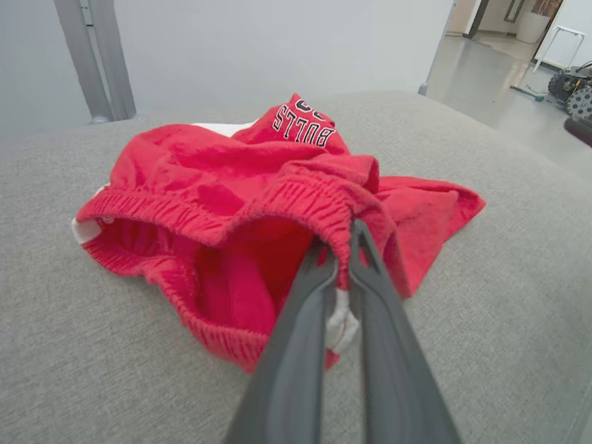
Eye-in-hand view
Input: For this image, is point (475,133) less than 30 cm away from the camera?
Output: No
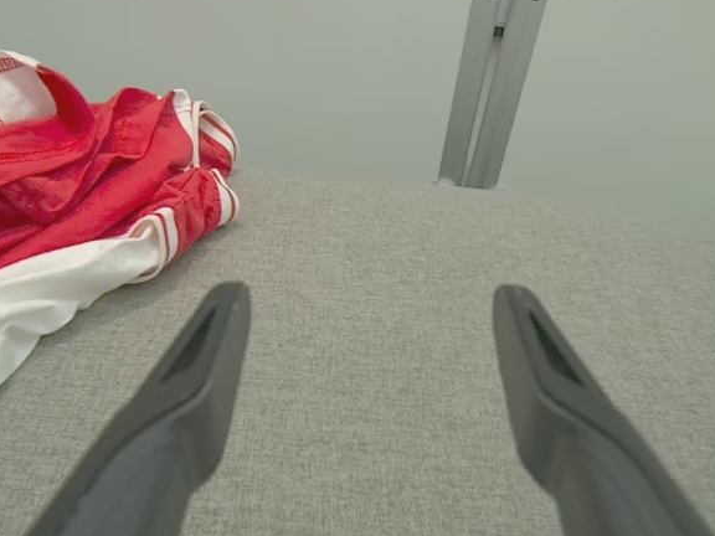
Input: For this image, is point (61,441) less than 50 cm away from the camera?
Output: Yes
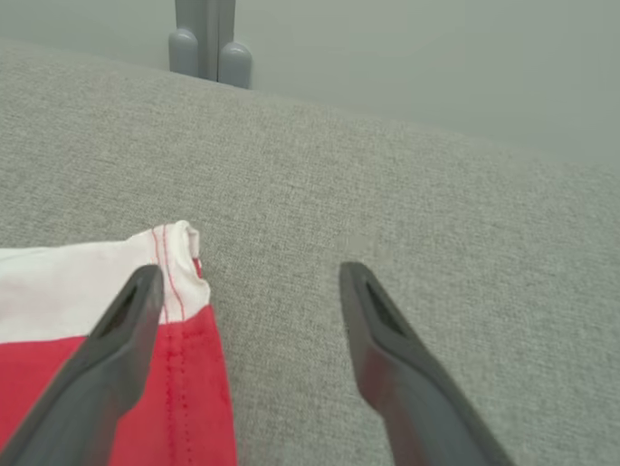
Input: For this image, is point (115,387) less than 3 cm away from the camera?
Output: No
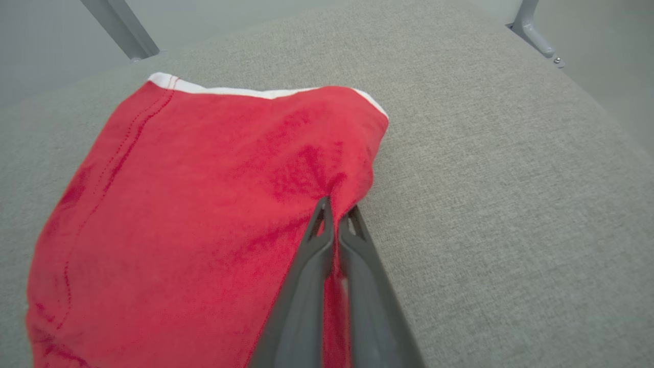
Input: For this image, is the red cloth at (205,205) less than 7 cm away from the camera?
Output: No
